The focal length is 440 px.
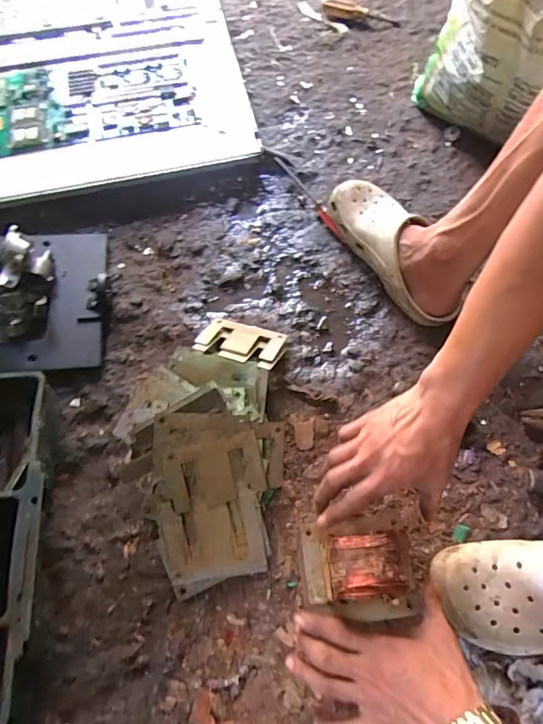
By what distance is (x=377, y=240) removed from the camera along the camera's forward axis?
0.629 metres

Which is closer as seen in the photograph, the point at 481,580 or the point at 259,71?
the point at 481,580

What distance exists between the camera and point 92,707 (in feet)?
1.544

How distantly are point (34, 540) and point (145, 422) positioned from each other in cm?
16.9

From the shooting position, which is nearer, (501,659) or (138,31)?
(501,659)

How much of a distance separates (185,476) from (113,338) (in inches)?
9.80

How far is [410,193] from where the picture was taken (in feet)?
2.397

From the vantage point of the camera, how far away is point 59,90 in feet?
2.588

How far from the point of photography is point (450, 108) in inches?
28.79

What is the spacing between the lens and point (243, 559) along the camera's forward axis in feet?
1.698

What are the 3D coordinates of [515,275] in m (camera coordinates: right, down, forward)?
(0.194, -0.068, 0.346)

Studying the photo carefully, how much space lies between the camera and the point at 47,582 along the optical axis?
0.510 meters

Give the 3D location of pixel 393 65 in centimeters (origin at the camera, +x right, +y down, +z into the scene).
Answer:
(23.9, -57.9, 85.5)

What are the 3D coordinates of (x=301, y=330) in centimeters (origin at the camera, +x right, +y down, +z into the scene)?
(4.5, -4.7, 65.4)

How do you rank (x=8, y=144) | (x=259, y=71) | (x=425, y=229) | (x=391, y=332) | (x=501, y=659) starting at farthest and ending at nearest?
(x=259, y=71), (x=8, y=144), (x=391, y=332), (x=425, y=229), (x=501, y=659)

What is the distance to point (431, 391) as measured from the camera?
0.413 meters

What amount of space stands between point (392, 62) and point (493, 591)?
0.922 m

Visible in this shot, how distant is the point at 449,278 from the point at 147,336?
43.4 centimetres

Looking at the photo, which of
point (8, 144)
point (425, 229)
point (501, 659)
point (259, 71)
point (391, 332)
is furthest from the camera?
point (259, 71)

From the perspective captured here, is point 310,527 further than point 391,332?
No

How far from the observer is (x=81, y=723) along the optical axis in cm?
46.4

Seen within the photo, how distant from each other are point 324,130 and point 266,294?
0.349m

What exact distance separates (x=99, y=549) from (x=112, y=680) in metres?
0.136
